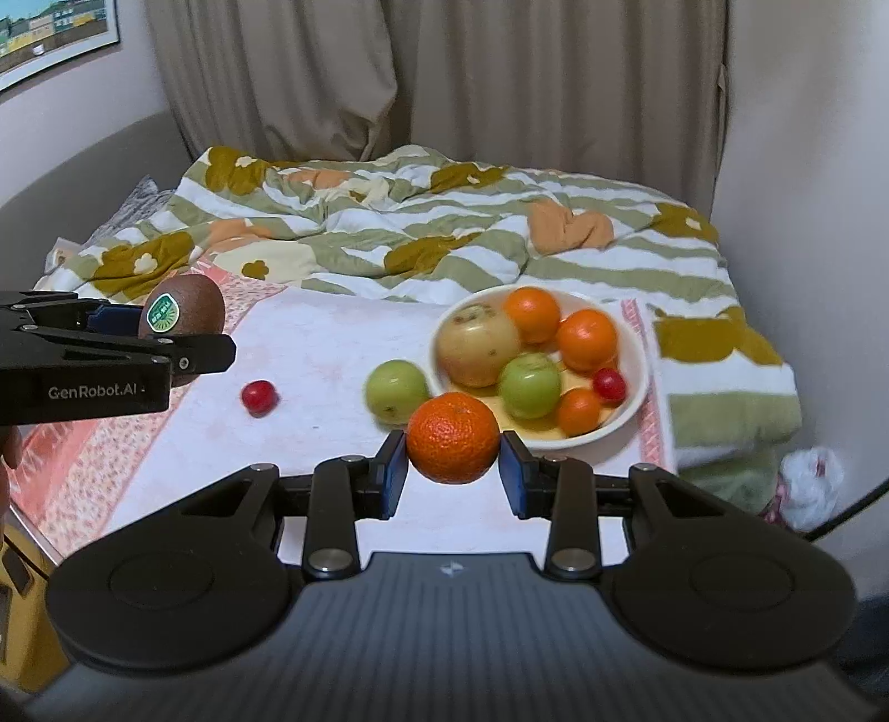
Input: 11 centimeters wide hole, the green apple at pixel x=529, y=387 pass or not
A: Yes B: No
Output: A
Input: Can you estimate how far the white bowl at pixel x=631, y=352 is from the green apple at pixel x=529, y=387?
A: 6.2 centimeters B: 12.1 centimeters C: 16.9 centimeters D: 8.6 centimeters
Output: B
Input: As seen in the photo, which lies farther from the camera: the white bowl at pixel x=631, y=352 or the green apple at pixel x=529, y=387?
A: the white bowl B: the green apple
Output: A
